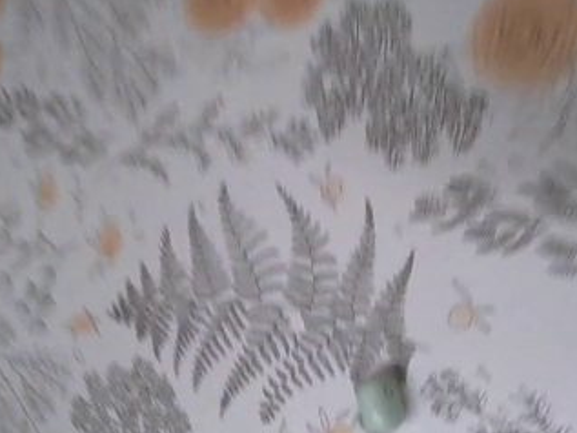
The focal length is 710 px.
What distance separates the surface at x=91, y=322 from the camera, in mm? About 353 mm.
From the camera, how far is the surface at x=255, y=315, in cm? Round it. About 30 cm.
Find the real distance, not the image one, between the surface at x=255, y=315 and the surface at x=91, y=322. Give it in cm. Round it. About 10 cm.
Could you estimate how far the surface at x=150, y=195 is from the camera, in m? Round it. About 0.34 m.
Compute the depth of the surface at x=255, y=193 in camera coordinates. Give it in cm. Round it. About 31 cm.
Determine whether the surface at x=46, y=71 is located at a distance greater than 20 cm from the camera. Yes.
